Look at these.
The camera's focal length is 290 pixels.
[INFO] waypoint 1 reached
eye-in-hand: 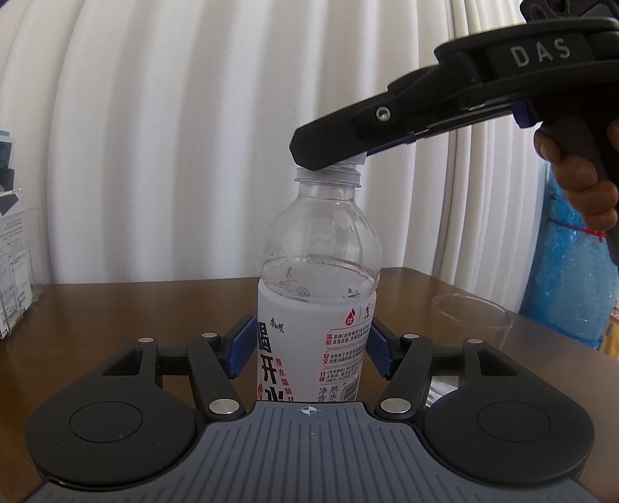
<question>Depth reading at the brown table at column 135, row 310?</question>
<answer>~31.6 cm</answer>
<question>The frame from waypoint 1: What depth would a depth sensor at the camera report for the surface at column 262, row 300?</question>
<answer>~12.9 cm</answer>
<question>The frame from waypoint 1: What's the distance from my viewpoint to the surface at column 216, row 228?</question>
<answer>~47.3 cm</answer>
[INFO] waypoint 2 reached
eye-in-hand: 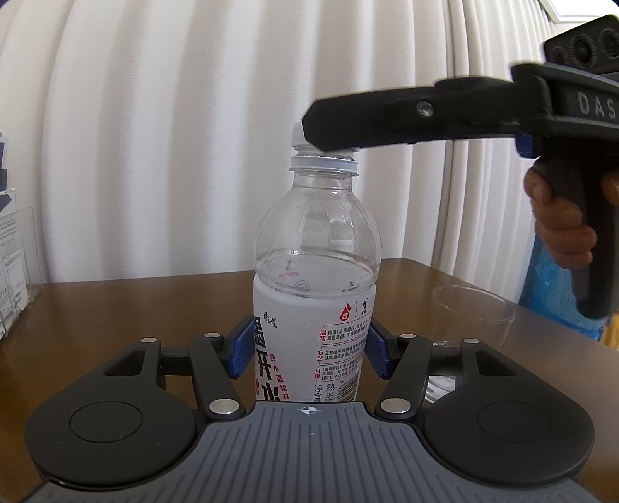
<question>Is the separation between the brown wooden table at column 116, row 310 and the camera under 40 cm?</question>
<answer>yes</answer>
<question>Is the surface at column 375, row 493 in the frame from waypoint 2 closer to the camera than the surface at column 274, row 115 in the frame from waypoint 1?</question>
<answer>yes</answer>
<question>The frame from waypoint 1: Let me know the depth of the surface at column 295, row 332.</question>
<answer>~12.1 cm</answer>
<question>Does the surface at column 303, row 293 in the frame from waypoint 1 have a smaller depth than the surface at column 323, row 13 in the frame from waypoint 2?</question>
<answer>yes</answer>
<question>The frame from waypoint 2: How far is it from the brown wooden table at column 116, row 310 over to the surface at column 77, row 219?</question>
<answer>~18.0 cm</answer>
